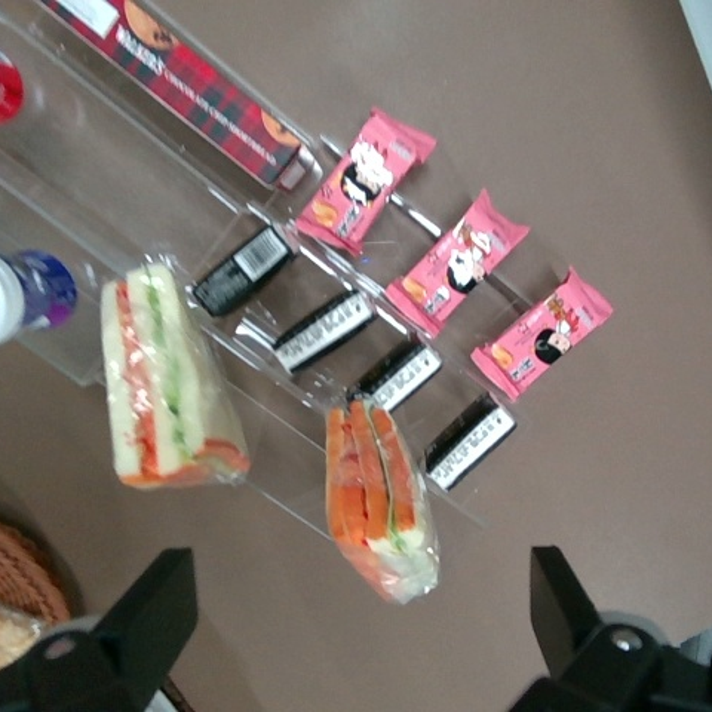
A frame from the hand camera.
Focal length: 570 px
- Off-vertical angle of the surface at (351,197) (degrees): 87 deg
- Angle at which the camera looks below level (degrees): 81 deg
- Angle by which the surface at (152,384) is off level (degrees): 44 deg
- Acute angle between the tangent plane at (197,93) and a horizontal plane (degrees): 4 deg
